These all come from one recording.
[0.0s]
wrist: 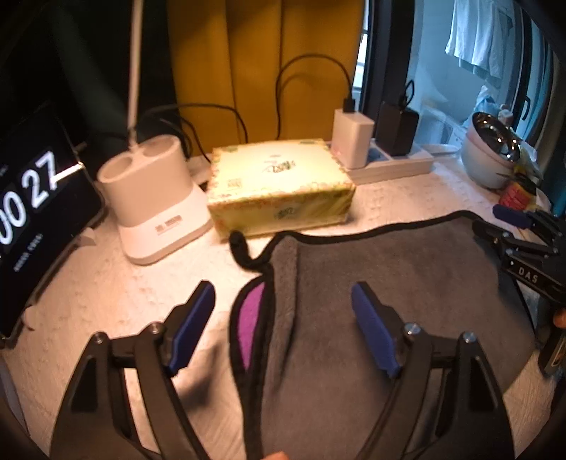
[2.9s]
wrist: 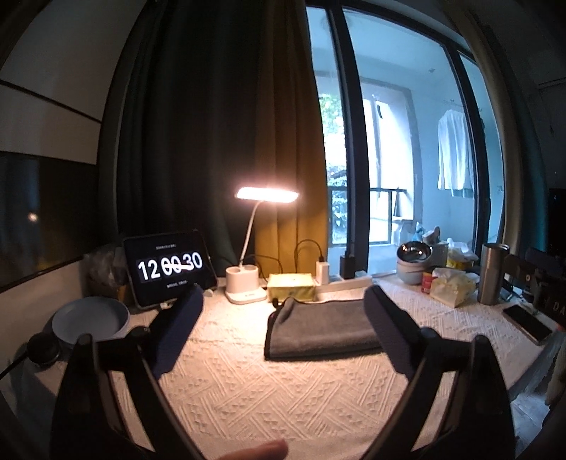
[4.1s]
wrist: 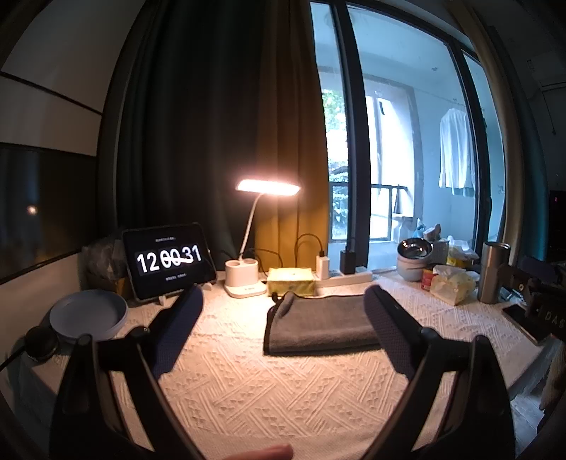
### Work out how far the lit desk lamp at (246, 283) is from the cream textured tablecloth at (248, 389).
Close to 348 millimetres.

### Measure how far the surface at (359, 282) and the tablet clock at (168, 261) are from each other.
About 541 millimetres.

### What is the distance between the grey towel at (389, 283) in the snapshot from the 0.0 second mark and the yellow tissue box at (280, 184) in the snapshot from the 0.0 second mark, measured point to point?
Just about 118 millimetres.

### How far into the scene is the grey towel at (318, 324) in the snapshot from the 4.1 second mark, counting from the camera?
392 millimetres.

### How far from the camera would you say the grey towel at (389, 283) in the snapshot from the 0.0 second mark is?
Maybe 153 millimetres.

